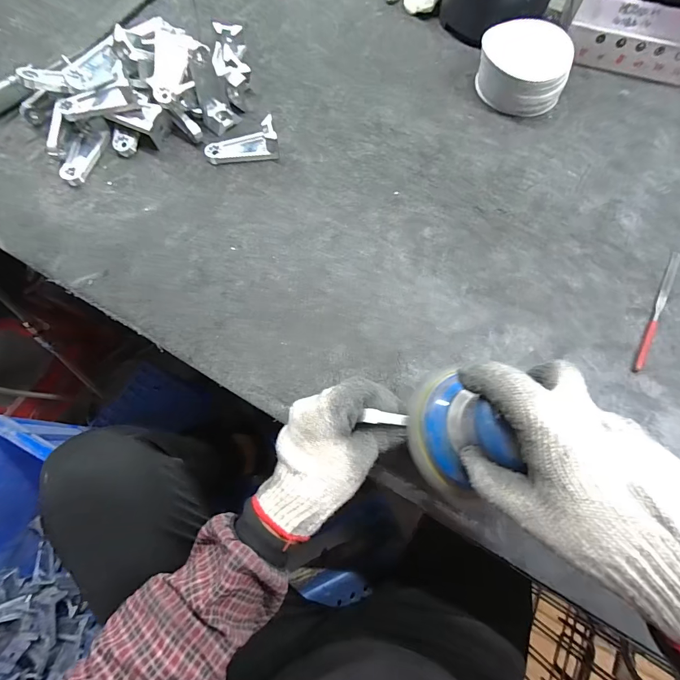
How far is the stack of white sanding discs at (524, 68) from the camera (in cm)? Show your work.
Edge pixels: (478, 66), (572, 66)
Physical size ~ 13.1 cm
Size in pixels = 572 - 478 = 94 px
Focal length ~ 360 px
Depth = focal length * physical size / size in pixels = 360 * 13.1 / 94 = 50.2 cm
